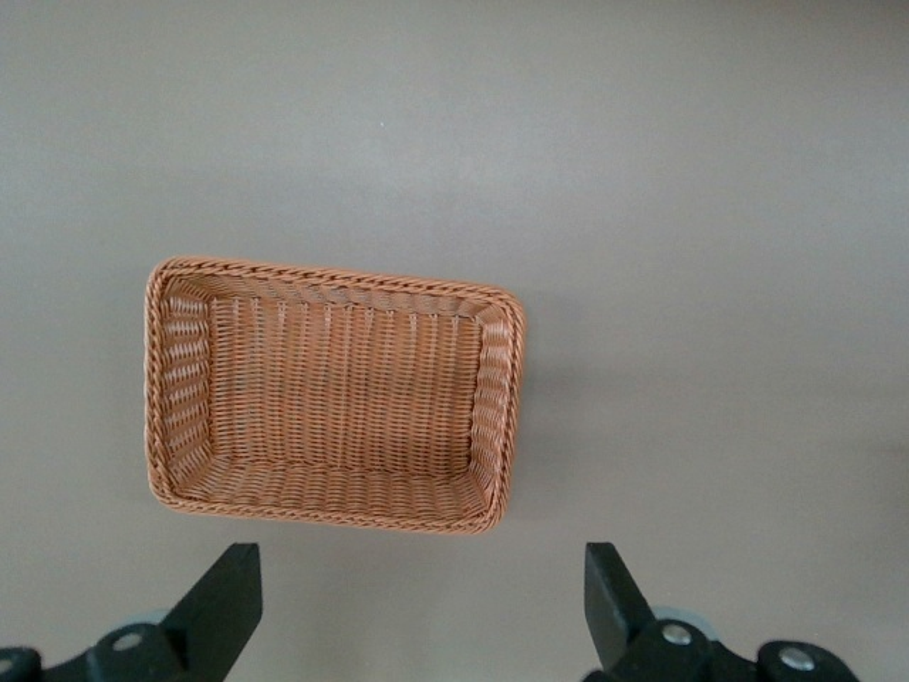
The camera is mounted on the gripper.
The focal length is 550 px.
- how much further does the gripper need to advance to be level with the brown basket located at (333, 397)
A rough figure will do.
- approximately 40cm
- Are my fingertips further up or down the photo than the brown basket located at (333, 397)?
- down
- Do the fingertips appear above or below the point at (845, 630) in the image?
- above
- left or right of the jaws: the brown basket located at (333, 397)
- left
